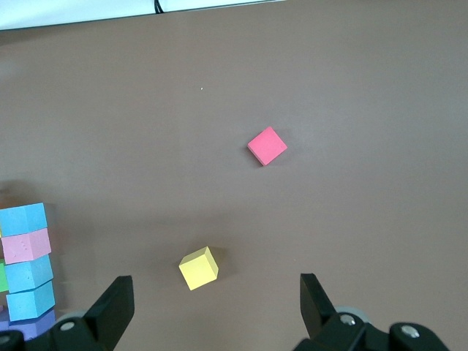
After turning the picture upside down, would the red cube at pixel [265, 145] end up nearer the top edge than the loose yellow cube at pixel [199, 268]?
no
In top-left-origin pixel coordinates, would checking whether the y of the red cube at pixel [265, 145] exceeds the y of the loose yellow cube at pixel [199, 268] return true?
no
